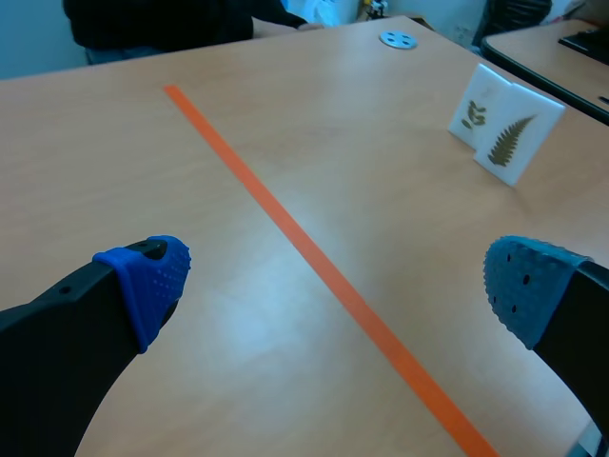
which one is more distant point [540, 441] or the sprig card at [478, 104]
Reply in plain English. In terms of distance to the camera, between point [540, 441] and the sprig card at [478, 104] the larger belongs to the sprig card at [478, 104].
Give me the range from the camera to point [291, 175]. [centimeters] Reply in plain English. Measured from the camera, point [291, 175] is 41.1 centimetres away.
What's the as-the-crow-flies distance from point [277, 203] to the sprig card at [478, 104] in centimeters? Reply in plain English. distance from point [277, 203] to the sprig card at [478, 104] is roughly 30.1 centimetres
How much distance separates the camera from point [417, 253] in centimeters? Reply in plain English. From where the picture was taken, point [417, 253] is about 36.6 centimetres away.
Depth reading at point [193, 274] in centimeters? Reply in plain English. The distance from the camera to point [193, 274] is 32.2 centimetres.
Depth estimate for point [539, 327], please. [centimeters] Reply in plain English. In this image, the depth of point [539, 327] is roughly 9.1 centimetres.
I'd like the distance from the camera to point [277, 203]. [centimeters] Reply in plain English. Point [277, 203] appears at a camera distance of 38.5 centimetres.
